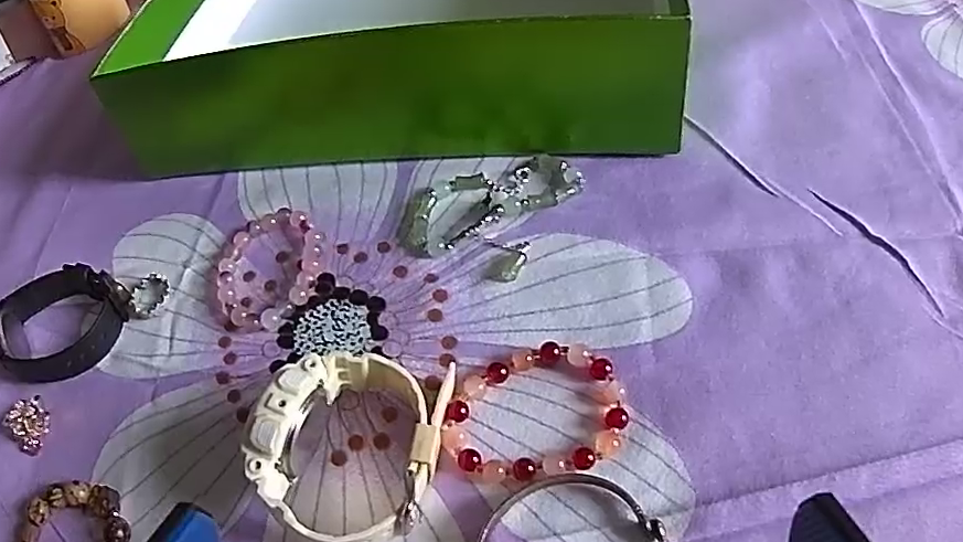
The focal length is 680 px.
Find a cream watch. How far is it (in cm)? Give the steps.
Location: (320, 375)
Edge pixels: (246, 434), (436, 464)
Apparent size = √((436 − 246)² + (464 − 434)²) = 192 px
True size ≈ 6.0 cm
Distance = focal length × true size ÷ apparent size = 680 × 6.0 ÷ 192 = 21.2 cm
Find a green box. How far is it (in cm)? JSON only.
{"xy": [437, 36], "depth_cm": 25.0}
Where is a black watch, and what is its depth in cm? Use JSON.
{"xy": [118, 301], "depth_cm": 27.3}
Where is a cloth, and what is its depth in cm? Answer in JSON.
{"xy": [884, 286], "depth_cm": 24.7}
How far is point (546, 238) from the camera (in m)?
0.28
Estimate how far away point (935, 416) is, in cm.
21.3
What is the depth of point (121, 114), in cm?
28.8
